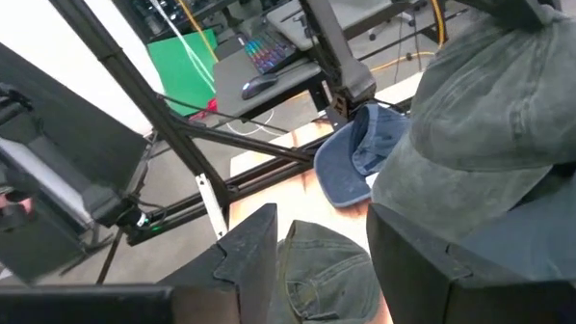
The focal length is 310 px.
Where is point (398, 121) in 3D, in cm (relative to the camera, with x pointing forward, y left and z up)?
(63.3, -22.6, 8.2)

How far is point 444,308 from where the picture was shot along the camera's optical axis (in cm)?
6.0

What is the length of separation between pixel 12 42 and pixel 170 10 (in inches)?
55.87

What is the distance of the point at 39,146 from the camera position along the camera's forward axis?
2.114 feet

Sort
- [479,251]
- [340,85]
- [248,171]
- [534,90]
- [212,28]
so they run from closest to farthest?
[534,90] < [479,251] < [340,85] < [248,171] < [212,28]

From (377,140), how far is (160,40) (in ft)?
11.23

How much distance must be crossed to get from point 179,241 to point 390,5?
75.04 inches

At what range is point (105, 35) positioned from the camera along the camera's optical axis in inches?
20.46

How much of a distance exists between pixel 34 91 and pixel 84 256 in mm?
1378

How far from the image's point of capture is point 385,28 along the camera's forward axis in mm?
3106

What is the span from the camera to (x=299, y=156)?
0.70 m

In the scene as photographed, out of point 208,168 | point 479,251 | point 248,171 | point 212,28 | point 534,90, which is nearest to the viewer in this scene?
point 534,90

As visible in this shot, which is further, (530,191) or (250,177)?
(250,177)

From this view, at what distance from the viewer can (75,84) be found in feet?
9.77

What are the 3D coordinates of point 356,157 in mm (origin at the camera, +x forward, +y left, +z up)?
(637, -142, 9)

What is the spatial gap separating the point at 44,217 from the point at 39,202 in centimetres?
12.1

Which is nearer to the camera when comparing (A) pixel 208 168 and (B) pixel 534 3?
(B) pixel 534 3

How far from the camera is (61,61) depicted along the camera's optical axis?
9.448 ft

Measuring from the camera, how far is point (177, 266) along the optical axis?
77.44 inches

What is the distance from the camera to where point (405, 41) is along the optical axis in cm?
275.8

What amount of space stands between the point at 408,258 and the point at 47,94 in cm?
329.5

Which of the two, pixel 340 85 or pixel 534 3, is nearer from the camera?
pixel 534 3

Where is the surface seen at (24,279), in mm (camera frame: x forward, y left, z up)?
(2559, 2125, -944)
